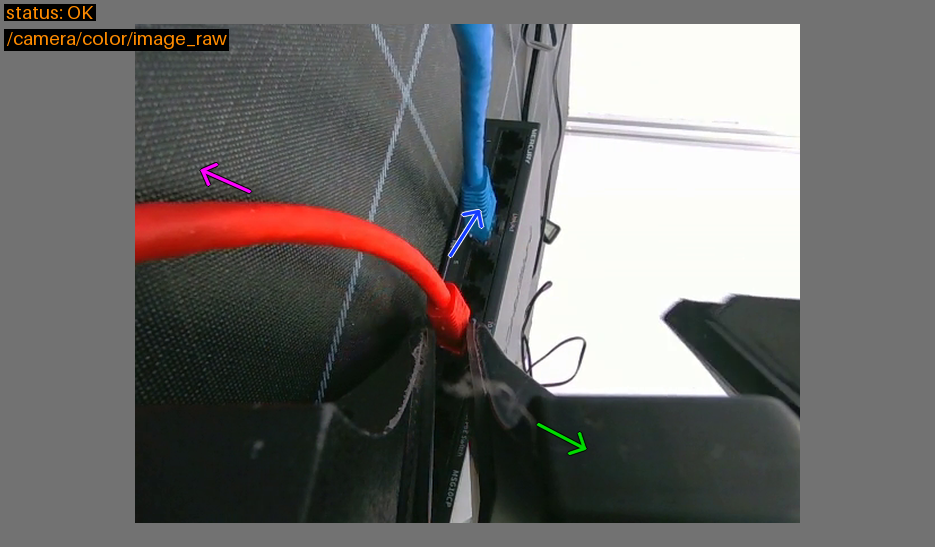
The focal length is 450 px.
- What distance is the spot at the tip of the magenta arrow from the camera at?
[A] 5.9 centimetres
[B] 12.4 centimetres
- A
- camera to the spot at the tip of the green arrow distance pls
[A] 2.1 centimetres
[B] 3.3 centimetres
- B
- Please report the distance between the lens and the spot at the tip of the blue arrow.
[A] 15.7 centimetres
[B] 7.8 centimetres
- A
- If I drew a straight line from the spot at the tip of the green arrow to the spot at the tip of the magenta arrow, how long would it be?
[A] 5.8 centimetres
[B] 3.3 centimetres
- A
